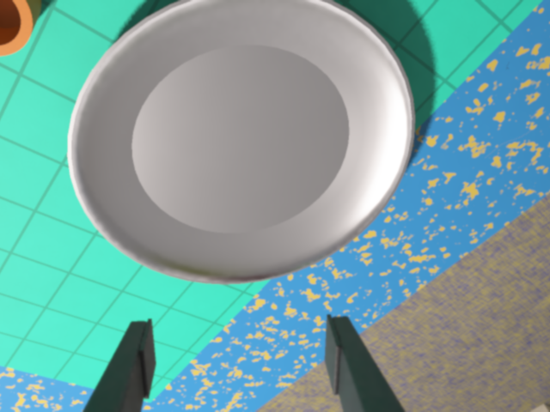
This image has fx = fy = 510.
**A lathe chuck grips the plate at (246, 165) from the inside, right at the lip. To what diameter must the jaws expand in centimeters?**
18.7

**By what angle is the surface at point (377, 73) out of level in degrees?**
25

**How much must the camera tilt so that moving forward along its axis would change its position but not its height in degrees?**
50

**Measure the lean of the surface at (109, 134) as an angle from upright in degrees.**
71

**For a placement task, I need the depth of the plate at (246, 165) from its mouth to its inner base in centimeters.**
1.5

